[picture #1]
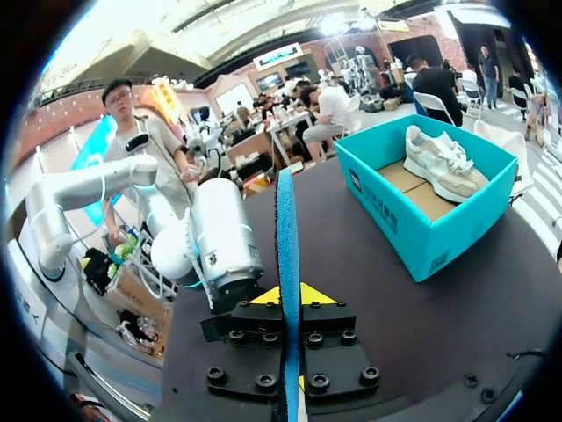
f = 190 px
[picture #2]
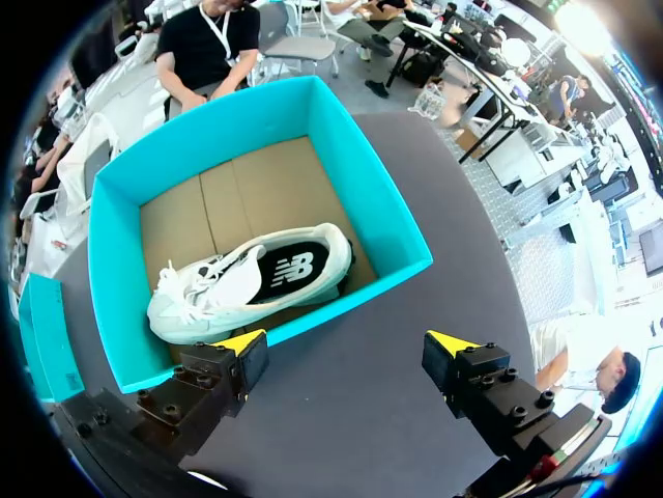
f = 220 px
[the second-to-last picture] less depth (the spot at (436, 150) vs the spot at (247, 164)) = spot at (436, 150)
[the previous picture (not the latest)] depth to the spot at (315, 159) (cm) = 227
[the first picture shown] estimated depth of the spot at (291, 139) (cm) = 252
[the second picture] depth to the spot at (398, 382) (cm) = 30
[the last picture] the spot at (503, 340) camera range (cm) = 36
